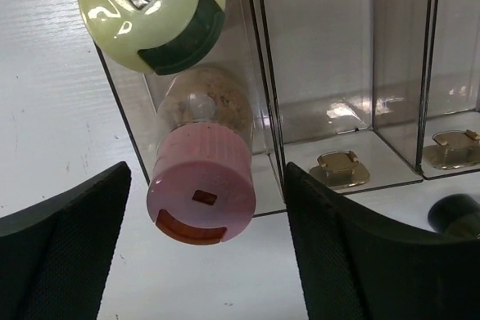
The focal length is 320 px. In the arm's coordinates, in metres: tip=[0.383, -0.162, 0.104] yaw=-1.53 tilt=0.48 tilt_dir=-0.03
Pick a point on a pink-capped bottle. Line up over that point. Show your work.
Pink-capped bottle: at (200, 196)
Spot straight below the gripper: (204, 166)
Gap right in the image ≈ -0.001 m
Gap up in the image ≈ -0.004 m
Image right, in the arm's axes = (cos(yaw), sin(yaw)) = (cos(-1.53), sin(-1.53)) = (0.041, -0.999)
Image up, in the arm's axes = (-sin(yaw), cos(yaw)) = (0.999, 0.041)
Move = gap right * image right + gap up * image up = -0.001 * (0.041, -0.999) + (-0.004) * (0.999, 0.041) = (-0.004, 0.001) m
Target = tip + move = (0.383, -0.162) + (-0.004, 0.001) = (0.379, -0.161) m
Length of the move = sqrt((-0.004)^2 + 0.001^2) = 0.004 m
Lined up to begin with (within 0.02 m)? 0.004 < 0.02, so yes
